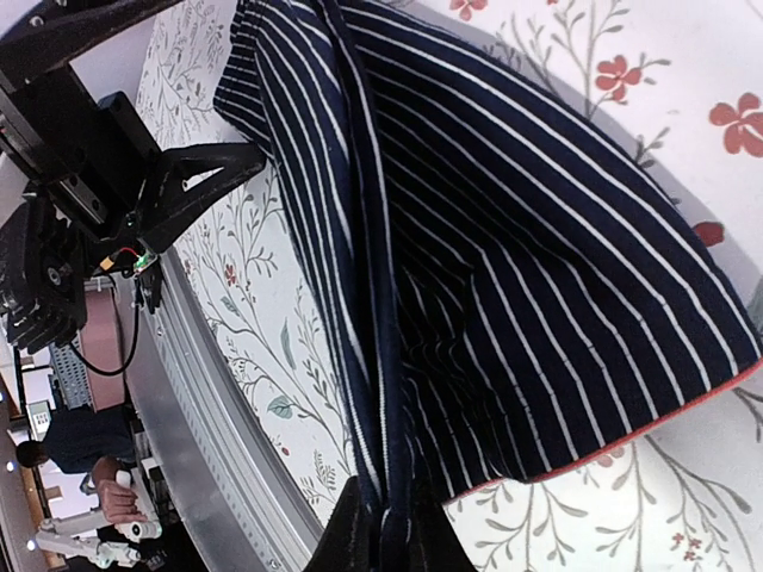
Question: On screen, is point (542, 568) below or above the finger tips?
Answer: Below.

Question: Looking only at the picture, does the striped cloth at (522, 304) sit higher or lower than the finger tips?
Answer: Higher.

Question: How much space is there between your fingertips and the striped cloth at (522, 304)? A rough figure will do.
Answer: Approx. 6 cm.

